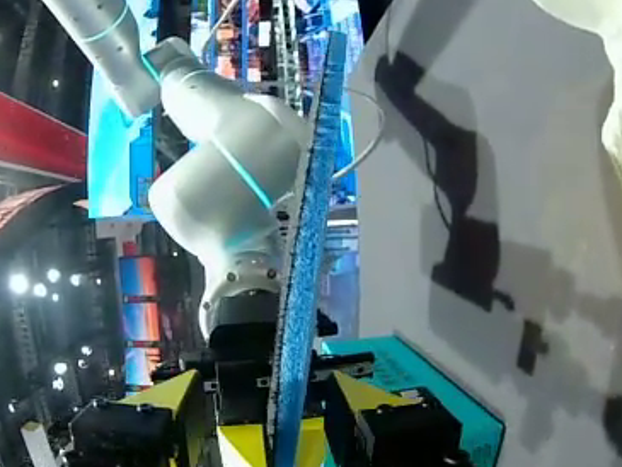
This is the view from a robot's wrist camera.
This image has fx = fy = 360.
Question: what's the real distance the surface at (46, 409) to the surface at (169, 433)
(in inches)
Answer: Approximately 251.3 inches.

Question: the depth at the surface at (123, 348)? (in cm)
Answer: Roughly 587.6 centimetres from the viewpoint.

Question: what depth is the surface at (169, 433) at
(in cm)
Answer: Close to 7.2 centimetres.

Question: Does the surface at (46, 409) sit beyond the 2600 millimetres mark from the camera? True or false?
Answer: True.

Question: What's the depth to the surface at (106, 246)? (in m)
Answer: About 5.716 metres.

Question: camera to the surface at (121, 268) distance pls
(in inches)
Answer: Maybe 225.5 inches.

